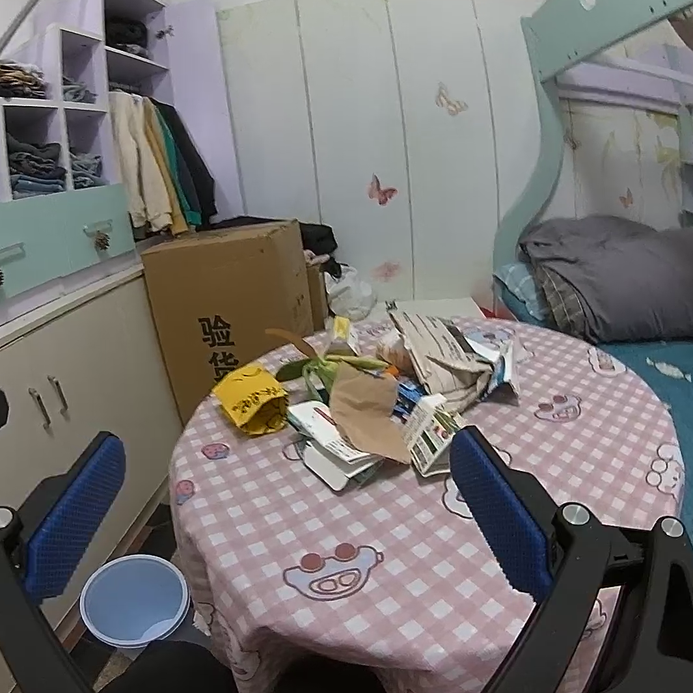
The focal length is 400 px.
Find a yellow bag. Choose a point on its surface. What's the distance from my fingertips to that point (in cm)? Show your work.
Where the fingertips would meet: at (292, 428), depth: about 12.9 cm
Yellow bag: at (254, 403), depth: about 40.0 cm
Forward = object depth - fingertip depth = 40.0 - 12.9 = 27.1 cm
Right of the fingertips: about -3.6 cm
Down from the fingertips: about 5.1 cm
Total distance = sqrt(forward^2 + right^2 + down^2) = sqrt(27.1^2 + (-3.6)^2 + 5.1^2) = 27.8 cm
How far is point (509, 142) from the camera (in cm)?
141.8
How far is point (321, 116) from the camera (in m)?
1.570
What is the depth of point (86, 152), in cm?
122.5
